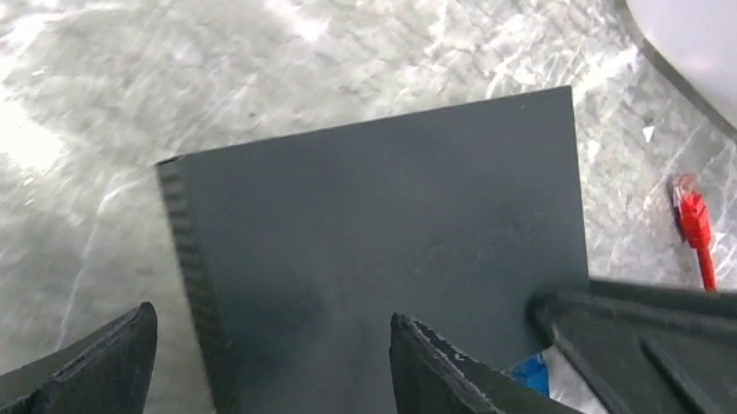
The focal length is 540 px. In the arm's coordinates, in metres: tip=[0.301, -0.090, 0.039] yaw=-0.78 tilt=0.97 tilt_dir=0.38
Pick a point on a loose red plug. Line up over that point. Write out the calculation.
Loose red plug: at (694, 220)
Where the gripper would land: (266, 321)
Offset right in the image ~ 0.270 m
Offset up in the image ~ 0.038 m
Image right, in the arm's axes = (cos(yaw), sin(yaw)) = (cos(-0.78), sin(-0.78)) = (0.711, -0.703)
Image up, in the arm's axes = (-sin(yaw), cos(yaw)) = (0.703, 0.711)
Move = offset right * image right + offset up * image up = 0.270 * (0.711, -0.703) + 0.038 * (0.703, 0.711) = (0.219, -0.163) m
Target = tip + move = (0.301, -0.090) + (0.219, -0.163) = (0.520, -0.253) m
Length of the move = sqrt(0.219**2 + (-0.163)**2) = 0.273 m
Lined up to begin with (within 0.02 m)? 0.273 >= 0.02, so no
